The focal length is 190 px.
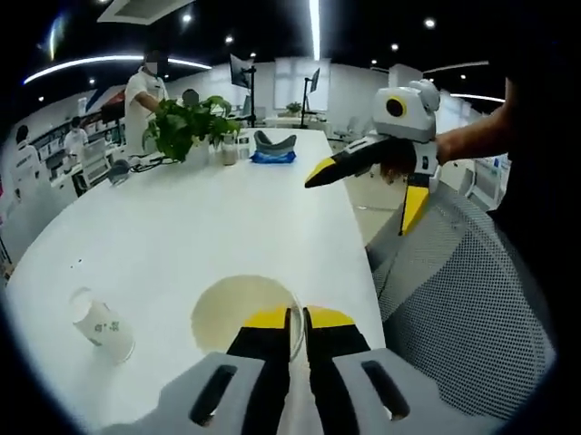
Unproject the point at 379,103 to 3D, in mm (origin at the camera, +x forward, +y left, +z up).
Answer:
(190, -103, 140)

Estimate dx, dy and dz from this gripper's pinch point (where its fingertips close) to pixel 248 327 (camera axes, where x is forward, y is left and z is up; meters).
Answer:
(-0.046, 0.020, -0.002)

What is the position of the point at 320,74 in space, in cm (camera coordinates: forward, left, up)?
(434.8, -73.4, 407.2)

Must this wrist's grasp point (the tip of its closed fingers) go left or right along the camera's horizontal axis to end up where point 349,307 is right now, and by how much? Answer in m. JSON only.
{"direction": "right", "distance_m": 0.075}

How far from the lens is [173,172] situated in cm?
65.5

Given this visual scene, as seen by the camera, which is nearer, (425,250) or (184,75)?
(425,250)

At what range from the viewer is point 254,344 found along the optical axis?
0.213 feet

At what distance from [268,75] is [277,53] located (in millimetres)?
758

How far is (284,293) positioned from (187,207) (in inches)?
15.94

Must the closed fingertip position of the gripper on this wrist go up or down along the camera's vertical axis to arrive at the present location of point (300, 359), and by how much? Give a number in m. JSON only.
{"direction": "down", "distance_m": 0.106}

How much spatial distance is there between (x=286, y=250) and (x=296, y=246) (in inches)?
0.84

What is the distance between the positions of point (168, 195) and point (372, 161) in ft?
1.778

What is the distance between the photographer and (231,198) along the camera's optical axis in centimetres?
47.5

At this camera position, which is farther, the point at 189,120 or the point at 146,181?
the point at 146,181

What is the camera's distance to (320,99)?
4.692m

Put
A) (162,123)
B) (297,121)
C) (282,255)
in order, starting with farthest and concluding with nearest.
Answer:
(297,121) > (162,123) > (282,255)

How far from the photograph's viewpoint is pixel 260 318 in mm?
88

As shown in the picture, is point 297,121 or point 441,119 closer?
point 297,121

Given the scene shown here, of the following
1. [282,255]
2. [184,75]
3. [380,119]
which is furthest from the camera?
[184,75]

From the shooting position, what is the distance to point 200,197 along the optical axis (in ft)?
1.554

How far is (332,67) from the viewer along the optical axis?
4.189 metres

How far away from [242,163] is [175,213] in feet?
1.291

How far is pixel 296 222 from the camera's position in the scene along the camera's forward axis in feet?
1.293

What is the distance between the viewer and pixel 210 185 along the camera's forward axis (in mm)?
543

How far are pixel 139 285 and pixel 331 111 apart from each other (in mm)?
5704

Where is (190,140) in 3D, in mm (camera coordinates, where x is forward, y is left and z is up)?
(588, 385, 283)

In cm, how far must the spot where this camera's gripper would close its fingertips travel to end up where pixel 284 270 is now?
16.2
